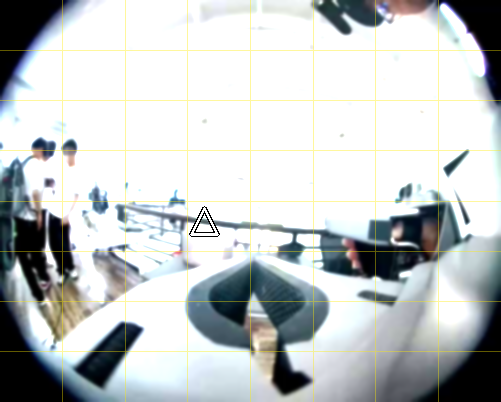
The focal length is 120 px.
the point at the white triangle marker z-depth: 4 ft
